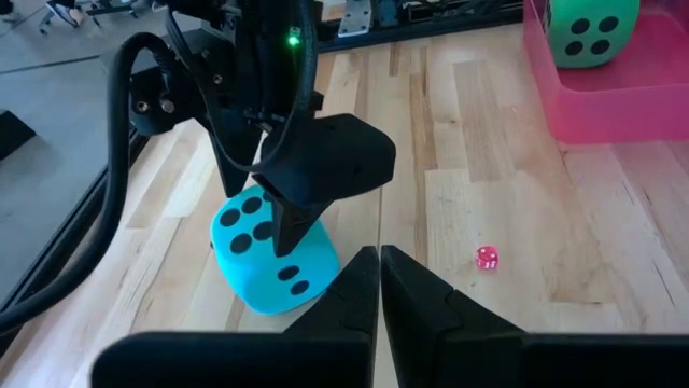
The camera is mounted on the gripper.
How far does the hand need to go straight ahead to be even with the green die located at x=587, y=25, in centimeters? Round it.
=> 32 cm more.
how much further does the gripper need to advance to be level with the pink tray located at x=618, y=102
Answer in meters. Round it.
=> 0.21 m along the approach axis.
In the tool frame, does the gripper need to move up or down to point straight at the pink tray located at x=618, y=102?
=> Shift up.
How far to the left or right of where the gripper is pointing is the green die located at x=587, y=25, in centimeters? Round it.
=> That's 25 cm to the right.
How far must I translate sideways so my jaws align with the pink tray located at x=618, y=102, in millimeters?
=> Best guess: 223 mm to the right.
